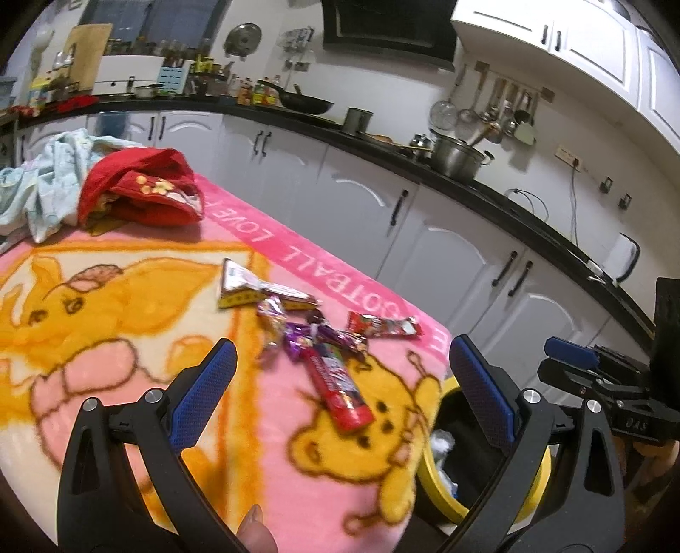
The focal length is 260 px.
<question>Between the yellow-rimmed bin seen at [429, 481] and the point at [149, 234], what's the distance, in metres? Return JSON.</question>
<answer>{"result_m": 0.498}</answer>
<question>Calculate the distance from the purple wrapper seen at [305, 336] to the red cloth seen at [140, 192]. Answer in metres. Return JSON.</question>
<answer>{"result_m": 0.300}</answer>
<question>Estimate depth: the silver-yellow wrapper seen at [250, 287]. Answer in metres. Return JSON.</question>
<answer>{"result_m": 0.276}</answer>
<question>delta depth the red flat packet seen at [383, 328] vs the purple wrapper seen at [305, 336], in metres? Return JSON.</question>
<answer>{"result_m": 0.051}</answer>
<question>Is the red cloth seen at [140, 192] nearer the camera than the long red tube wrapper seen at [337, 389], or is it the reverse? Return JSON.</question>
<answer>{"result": "long red tube wrapper"}</answer>
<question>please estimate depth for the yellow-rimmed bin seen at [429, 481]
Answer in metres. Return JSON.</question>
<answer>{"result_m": 0.207}</answer>
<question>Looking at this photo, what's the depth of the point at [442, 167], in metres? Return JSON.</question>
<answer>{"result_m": 0.974}</answer>
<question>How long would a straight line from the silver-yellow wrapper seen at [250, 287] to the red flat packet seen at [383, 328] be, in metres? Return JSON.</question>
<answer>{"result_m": 0.164}</answer>
